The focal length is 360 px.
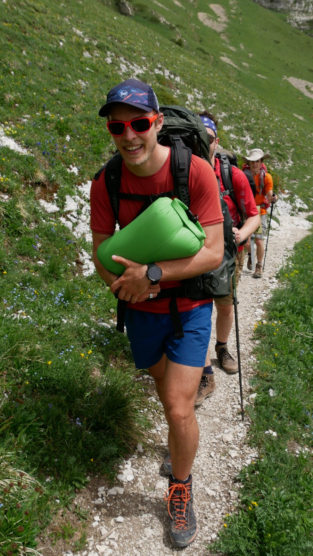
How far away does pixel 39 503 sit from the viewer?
3010 mm

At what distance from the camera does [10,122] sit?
9.50 metres

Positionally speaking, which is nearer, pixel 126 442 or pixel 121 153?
pixel 121 153

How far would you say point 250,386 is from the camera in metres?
5.27

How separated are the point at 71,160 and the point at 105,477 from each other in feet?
26.8

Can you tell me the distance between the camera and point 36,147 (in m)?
9.00

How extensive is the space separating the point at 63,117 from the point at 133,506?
36.5 ft

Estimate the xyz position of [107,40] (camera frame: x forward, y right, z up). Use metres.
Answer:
(23.83, -3.29, 15.83)

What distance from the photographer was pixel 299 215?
19.2 m

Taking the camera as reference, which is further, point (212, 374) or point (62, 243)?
point (62, 243)

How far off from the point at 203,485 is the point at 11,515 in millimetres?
2048

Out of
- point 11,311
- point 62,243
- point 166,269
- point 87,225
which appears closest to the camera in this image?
point 166,269

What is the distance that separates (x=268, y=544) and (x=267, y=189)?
29.0 feet

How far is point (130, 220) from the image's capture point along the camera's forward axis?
10.2ft

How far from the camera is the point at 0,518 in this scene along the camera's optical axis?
2596 mm

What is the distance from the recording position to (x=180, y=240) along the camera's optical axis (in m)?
2.64

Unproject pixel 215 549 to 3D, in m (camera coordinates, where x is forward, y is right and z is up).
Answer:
(3.16, 0.52, -2.41)

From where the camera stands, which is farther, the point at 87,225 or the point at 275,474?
the point at 87,225

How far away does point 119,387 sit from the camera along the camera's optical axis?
4227 millimetres

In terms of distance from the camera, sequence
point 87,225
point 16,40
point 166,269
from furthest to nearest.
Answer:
point 16,40 → point 87,225 → point 166,269

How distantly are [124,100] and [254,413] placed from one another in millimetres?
3998

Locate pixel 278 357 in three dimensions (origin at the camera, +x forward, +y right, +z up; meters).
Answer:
(5.70, 1.95, -1.27)

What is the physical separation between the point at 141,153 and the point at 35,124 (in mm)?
8613
